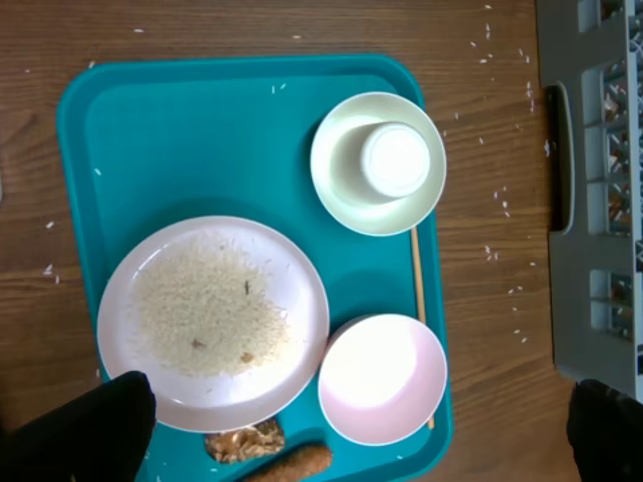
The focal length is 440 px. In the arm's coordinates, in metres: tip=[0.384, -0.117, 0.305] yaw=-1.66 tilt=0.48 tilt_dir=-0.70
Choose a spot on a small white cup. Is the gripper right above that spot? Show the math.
Small white cup: at (395, 151)
Going straight down, the gripper lands at: (264, 258)
Error right in the image ≈ 0.091 m
Error up in the image ≈ 0.086 m
Image right, in the arm's axes = (cos(yaw), sin(yaw)) = (cos(-1.66), sin(-1.66)) = (-0.089, -0.996)
Image up, in the arm's axes = (-sin(yaw), cos(yaw)) = (0.996, -0.089)
Move = error right × image right + error up × image up = 0.091 × (-0.089, -0.996) + 0.086 × (0.996, -0.089) = (0.078, -0.098) m
New position = tip + move = (0.384, -0.117) + (0.078, -0.098) = (0.462, -0.215) m
Length of the move = √(0.078² + (-0.098)²) = 0.125 m
Lined up (within 0.02 m)? 0.125 ≥ 0.02, so no
